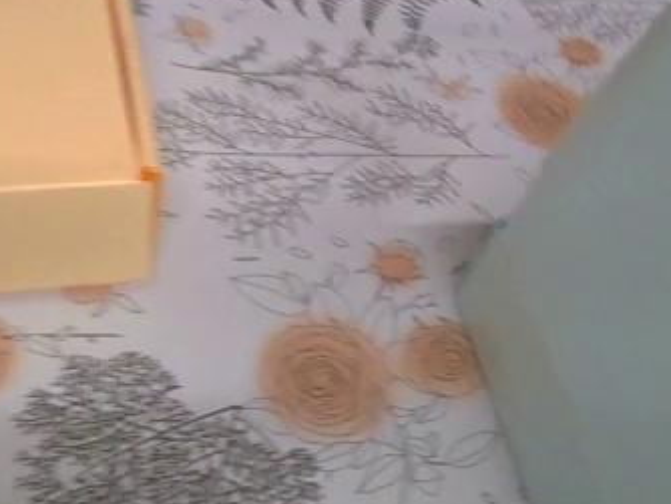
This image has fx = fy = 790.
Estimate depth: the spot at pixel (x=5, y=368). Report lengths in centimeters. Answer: Approx. 21.3 cm
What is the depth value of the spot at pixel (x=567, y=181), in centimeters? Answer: Approx. 21.2 cm
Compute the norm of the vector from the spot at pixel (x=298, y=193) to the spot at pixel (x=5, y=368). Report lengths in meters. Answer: Approx. 0.118 m
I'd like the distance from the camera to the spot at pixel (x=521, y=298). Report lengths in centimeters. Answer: Approx. 23.0 cm
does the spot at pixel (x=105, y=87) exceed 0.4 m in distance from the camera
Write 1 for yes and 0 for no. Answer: 0
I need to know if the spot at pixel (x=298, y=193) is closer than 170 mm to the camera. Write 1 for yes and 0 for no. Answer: 0
